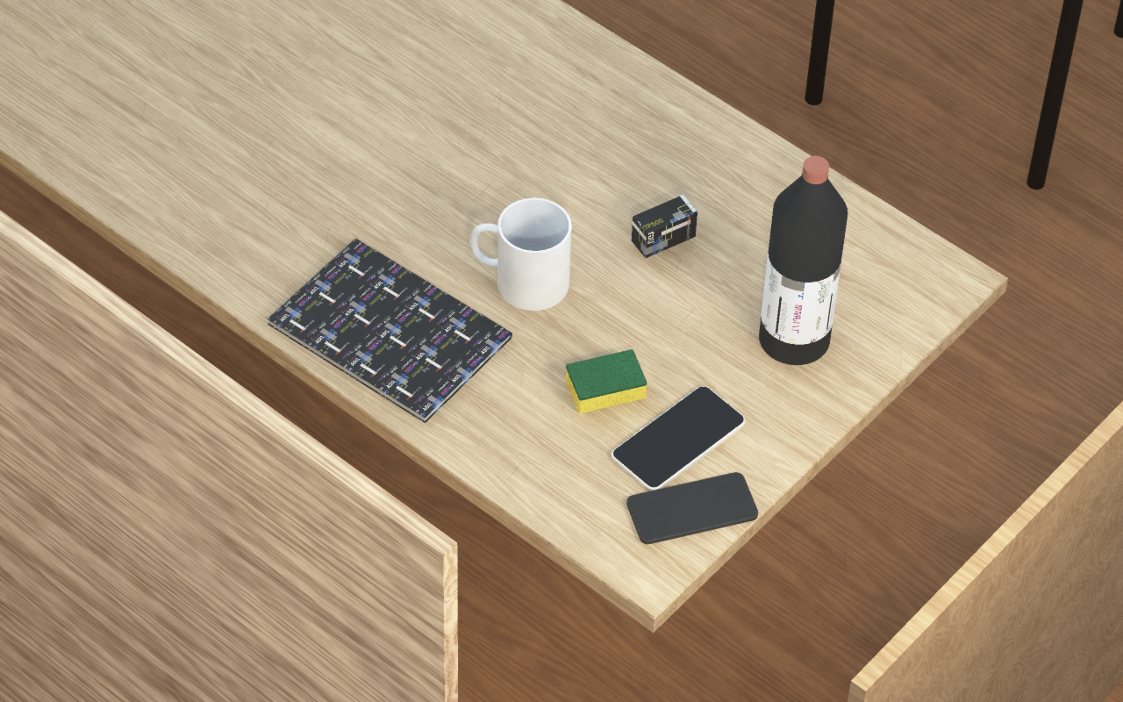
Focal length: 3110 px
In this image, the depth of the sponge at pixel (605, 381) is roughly 12.3 ft.
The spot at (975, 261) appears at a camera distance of 12.9 ft.
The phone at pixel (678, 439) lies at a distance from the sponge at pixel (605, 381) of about 0.4 ft.
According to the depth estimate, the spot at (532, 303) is 12.6 ft from the camera.
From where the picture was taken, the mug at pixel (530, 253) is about 12.4 ft away.
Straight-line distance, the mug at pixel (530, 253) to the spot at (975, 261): 1.9 ft.
